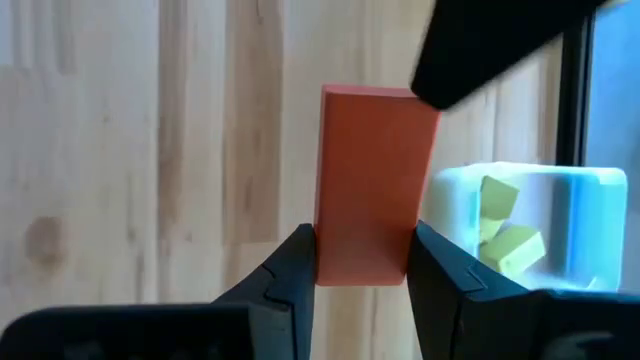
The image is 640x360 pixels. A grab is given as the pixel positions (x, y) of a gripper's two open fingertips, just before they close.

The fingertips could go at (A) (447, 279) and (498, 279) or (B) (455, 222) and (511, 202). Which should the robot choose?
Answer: B

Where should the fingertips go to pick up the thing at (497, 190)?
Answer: [[495, 274], [515, 216]]

